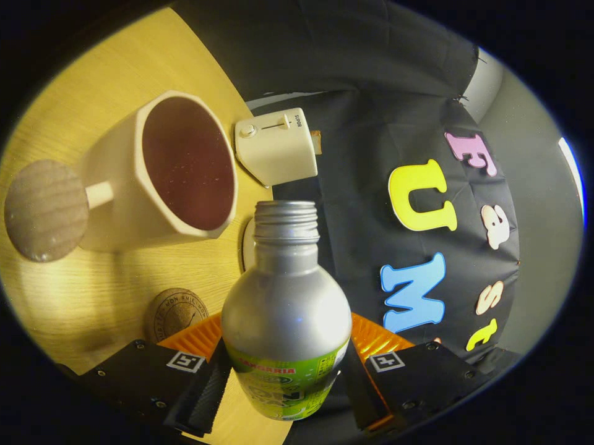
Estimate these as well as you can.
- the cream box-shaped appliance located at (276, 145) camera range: 37.6 cm
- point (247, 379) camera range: 7.7 cm
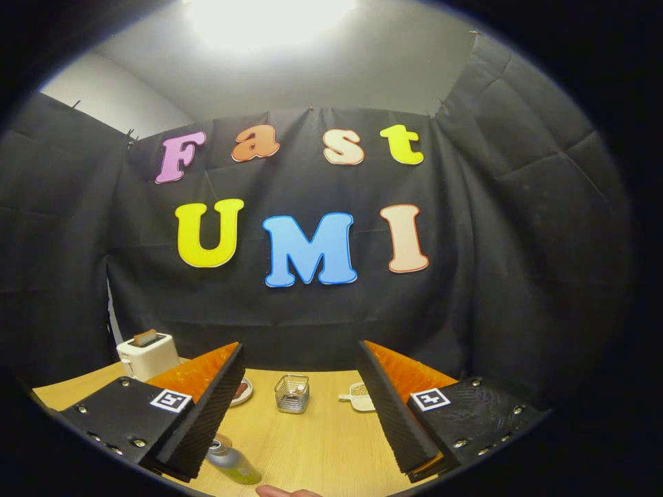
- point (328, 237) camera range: 81.5 cm
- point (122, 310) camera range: 70.7 cm
